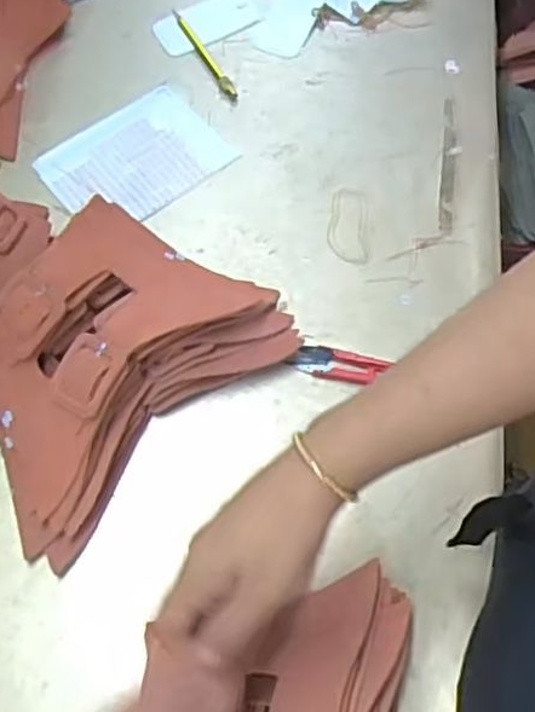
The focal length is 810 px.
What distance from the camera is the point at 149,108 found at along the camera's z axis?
724 mm

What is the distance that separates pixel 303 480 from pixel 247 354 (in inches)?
8.20

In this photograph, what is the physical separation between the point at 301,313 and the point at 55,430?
0.21 m

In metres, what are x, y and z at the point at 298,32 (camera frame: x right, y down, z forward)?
(0.030, -0.317, 0.759)

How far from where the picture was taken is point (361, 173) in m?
0.70

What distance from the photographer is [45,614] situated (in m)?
0.56

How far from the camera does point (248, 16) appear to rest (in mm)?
770

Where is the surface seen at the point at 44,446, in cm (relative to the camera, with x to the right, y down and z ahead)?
(-15.7, 6.2, 57.6)

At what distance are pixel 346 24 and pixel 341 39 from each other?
0.75 inches

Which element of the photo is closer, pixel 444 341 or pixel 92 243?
pixel 444 341

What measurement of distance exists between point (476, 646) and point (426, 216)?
1.204 feet

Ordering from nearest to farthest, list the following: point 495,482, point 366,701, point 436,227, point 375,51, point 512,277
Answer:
point 512,277 < point 366,701 < point 495,482 < point 436,227 < point 375,51

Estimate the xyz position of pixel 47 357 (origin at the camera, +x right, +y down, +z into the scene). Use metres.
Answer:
(-0.162, -0.001, 0.596)

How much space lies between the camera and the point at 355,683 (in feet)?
1.61

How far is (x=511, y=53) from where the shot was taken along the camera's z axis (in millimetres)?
906

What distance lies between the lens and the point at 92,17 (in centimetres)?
76.7

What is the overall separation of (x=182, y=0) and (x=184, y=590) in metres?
0.60

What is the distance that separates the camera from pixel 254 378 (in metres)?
0.62

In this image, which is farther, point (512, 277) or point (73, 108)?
point (73, 108)

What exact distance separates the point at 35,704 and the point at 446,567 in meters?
0.29

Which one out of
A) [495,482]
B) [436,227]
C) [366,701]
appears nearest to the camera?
[366,701]

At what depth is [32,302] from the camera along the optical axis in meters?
0.57

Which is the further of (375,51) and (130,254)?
(375,51)
